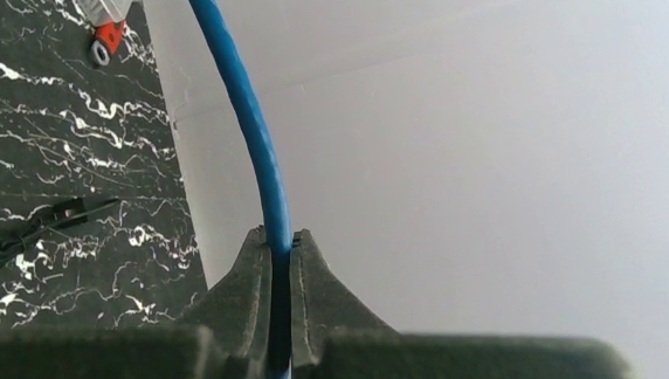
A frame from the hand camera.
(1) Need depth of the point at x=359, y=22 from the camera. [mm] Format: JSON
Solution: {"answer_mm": 799}
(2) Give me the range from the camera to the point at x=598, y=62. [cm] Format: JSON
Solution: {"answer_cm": 74.4}
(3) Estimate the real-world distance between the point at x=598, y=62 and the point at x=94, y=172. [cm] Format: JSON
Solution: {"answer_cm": 69.6}
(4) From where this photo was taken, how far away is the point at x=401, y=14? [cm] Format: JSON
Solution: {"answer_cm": 78.9}
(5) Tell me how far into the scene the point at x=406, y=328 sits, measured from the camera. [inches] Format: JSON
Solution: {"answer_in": 30.6}
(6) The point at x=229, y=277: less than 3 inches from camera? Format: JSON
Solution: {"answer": false}
